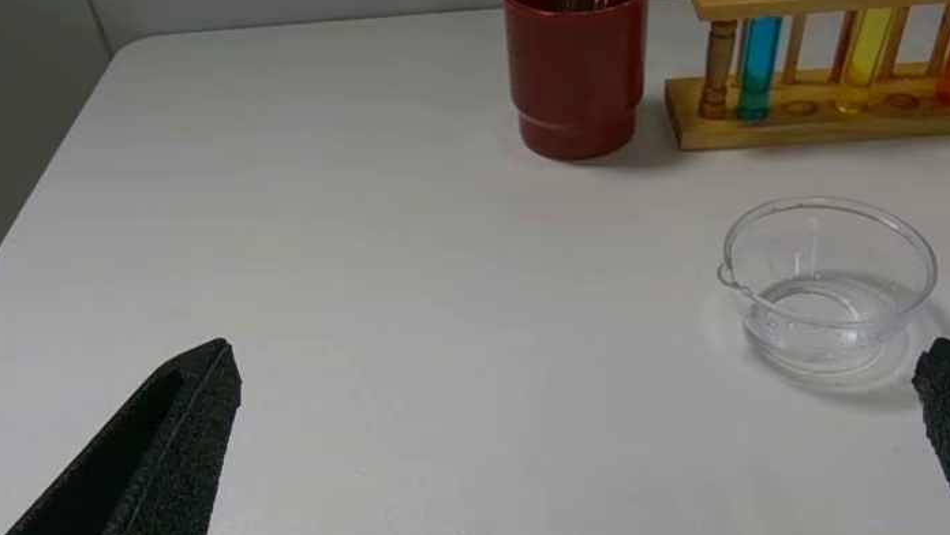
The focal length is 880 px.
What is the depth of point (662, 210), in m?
0.47
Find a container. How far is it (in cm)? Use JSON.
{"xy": [829, 280], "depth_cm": 42.3}
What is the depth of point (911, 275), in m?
0.42
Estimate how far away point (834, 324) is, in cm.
38.5
